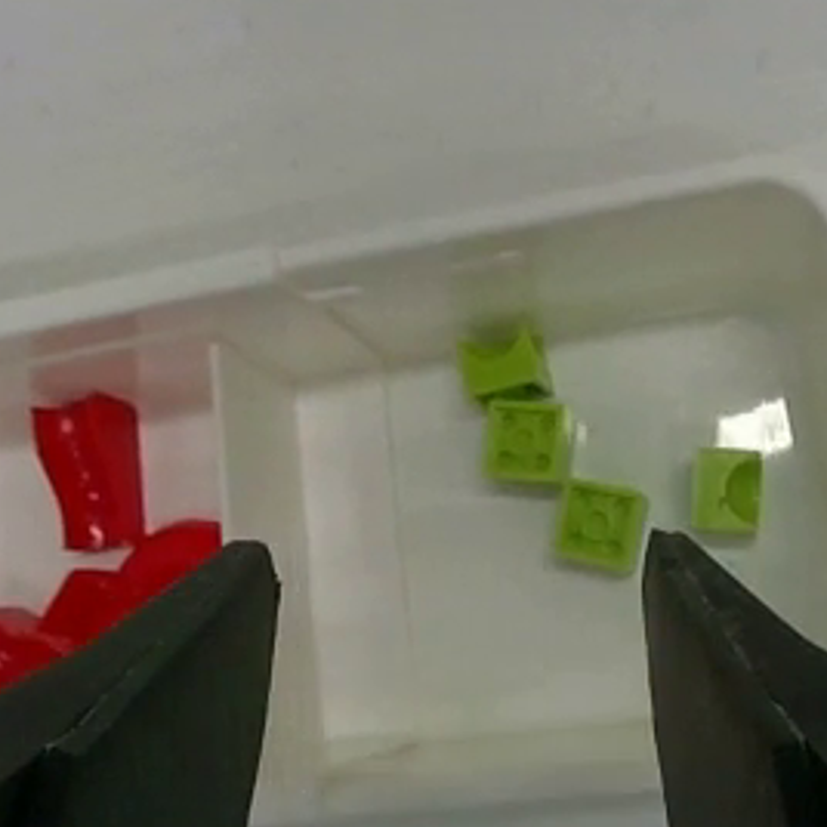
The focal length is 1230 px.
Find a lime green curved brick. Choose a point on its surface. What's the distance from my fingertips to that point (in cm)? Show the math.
Where the fingertips would meet: pixel (457, 565), depth: about 14.9 cm
Lime green curved brick: pixel (723, 473), depth: about 23.6 cm
Ahead = object depth - fingertip depth = 23.6 - 14.9 = 8.7 cm
Right of the fingertips: about 4.8 cm
Down from the fingertips: about -0.6 cm
Straight-line distance = sqrt(ahead^2 + right^2 + down^2) = sqrt(8.7^2 + 4.8^2 + (-0.6)^2) = 10.0 cm
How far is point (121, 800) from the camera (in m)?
0.089
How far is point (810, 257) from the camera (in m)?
0.209
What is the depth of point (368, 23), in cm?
29.2
